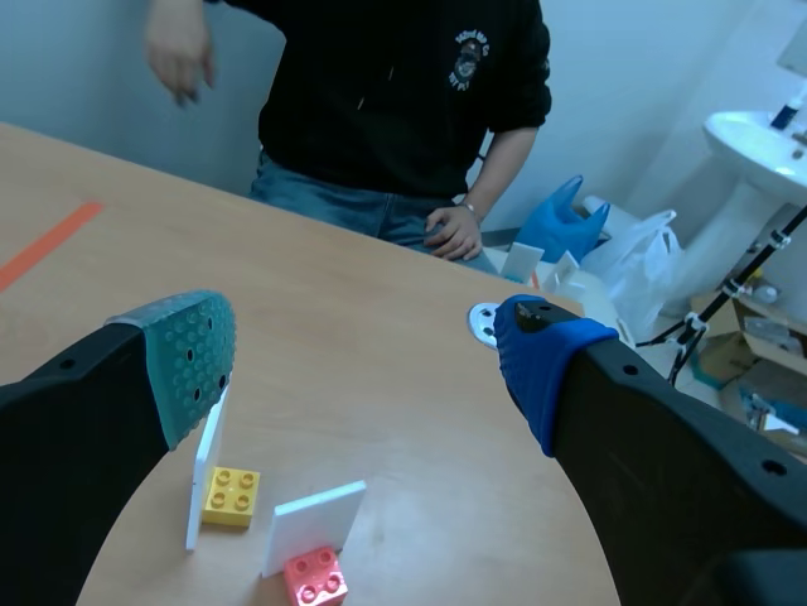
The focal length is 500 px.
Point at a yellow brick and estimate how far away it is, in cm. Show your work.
Location: (233, 486)
Endpoints: (226, 524), (235, 468)
Span in the image = sqrt((235 - 226)**2 + (524 - 468)**2) = 57 px
True span ~ 3.7 cm
Depth = focal length * true span / span in the image = 500 * 3.7 / 57 = 32.5 cm
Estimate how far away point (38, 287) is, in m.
0.441
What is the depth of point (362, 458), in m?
0.407
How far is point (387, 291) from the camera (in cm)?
56.8
